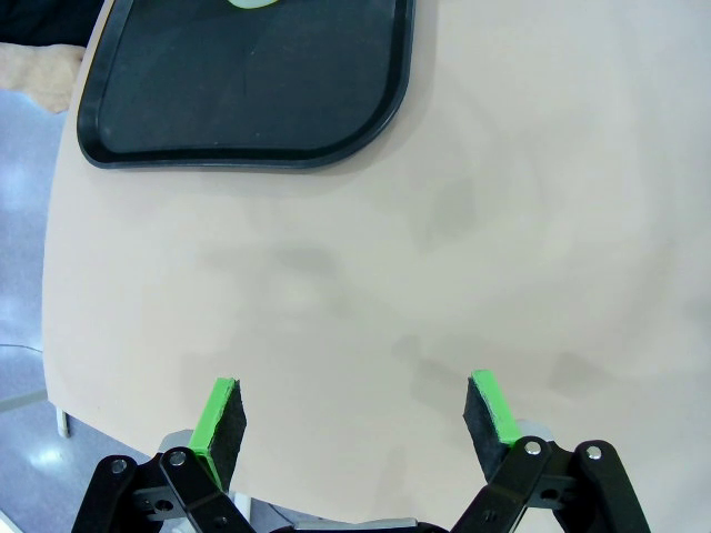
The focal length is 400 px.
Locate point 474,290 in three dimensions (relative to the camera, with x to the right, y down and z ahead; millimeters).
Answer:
(64, 9, 208)

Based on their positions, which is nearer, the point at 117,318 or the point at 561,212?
the point at 561,212

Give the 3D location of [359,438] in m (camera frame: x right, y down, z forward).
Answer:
(0.003, 0.097, 0.224)

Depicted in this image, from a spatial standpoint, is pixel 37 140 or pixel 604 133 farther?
pixel 37 140

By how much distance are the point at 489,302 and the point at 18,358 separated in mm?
2186

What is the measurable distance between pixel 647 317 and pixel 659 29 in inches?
7.54

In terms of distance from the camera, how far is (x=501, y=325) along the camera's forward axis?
0.205m

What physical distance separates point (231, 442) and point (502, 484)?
0.085 m

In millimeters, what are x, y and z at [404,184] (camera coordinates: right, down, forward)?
(27, -49, 216)

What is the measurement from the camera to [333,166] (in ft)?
0.739

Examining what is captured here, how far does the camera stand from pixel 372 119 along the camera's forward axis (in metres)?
0.214

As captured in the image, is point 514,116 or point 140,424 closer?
point 514,116

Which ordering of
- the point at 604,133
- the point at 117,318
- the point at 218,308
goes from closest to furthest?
the point at 604,133, the point at 218,308, the point at 117,318

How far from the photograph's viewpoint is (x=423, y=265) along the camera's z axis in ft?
0.703

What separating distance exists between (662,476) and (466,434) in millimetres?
144

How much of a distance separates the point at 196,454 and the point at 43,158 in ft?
6.447

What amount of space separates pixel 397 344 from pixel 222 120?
177mm

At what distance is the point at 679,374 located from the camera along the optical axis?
178 mm

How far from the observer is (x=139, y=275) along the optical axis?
259 mm

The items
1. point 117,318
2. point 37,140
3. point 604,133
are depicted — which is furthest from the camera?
point 37,140

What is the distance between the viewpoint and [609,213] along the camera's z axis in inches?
7.47

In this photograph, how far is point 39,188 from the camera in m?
1.389

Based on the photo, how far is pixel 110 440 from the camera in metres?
1.329
